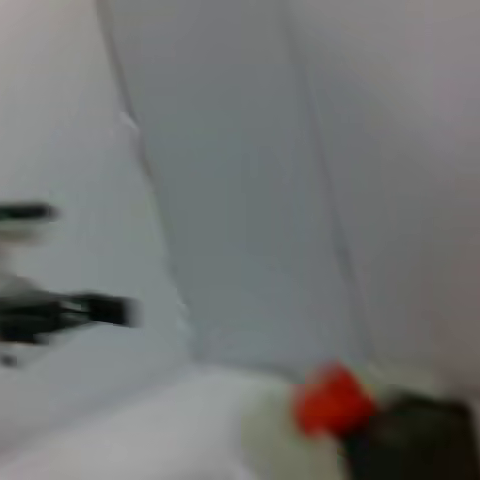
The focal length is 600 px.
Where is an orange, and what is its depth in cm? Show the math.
Location: (332, 401)
Opposite edges: (299, 427), (360, 384)
Size in pixels = √((360 − 299)² + (427 − 384)²) = 75 px
Real size ≈ 8.3 cm
Distance from the camera = focal length × real size ÷ size in pixels = 600 × 8.3 ÷ 75 = 66.4 cm
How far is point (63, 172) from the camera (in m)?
1.046
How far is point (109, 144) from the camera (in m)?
1.099
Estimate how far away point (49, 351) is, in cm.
100.8
